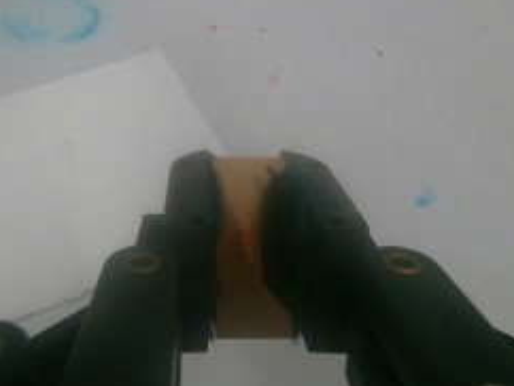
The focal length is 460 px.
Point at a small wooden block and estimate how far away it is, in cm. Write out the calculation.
Position in the image: (249, 312)
Opposite edges: (253, 159), (255, 335)
Span in the image = sqrt((255 - 253)**2 + (335 - 159)**2) = 176 px
Physical span ~ 3.9 cm
Distance = focal length * physical span / span in the image = 460 * 3.9 / 176 = 10.2 cm
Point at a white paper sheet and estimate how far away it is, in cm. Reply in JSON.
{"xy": [3, 187], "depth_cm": 19.2}
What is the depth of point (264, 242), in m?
0.096
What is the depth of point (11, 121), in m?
0.207
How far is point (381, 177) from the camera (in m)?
0.221
